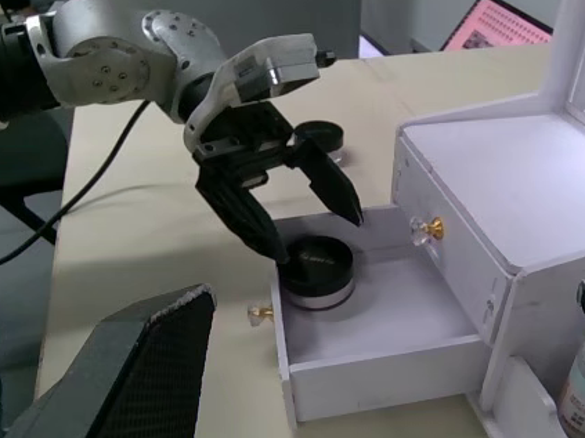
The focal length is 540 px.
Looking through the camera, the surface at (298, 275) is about 14.6 inches away.
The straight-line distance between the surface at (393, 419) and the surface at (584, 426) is 4.4 inches.
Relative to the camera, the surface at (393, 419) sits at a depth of 12.6 inches.
